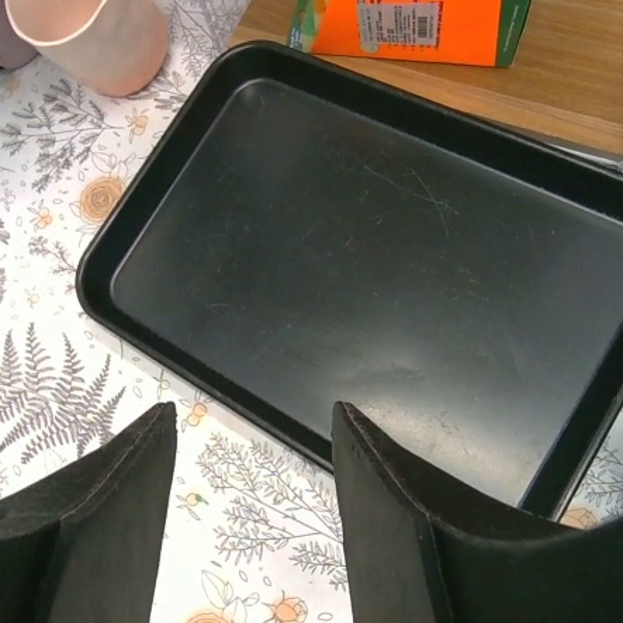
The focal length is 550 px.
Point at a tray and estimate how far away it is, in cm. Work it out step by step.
Pixel: (328, 238)
Opposite edges: (314, 458), (448, 109)
Size in the image = sqrt((448 - 314)^2 + (458 - 109)^2) = 374 px
Actual size: about 24.1 cm
Depth = focal length * actual size / size in the image = 550 * 24.1 / 374 = 35.4 cm
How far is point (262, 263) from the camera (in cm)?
38.8
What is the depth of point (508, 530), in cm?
6.7
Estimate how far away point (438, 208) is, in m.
0.37
